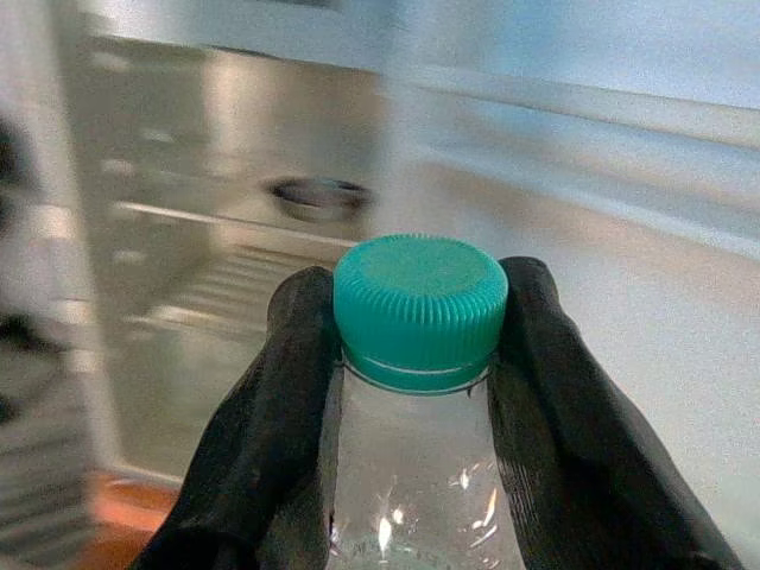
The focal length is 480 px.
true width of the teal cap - 1.1in
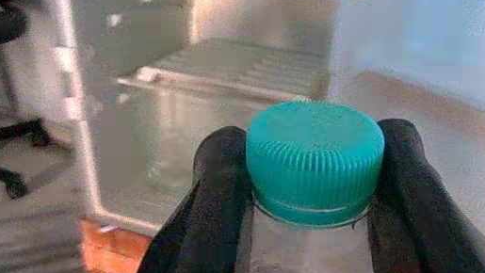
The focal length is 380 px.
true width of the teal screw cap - 1.1in
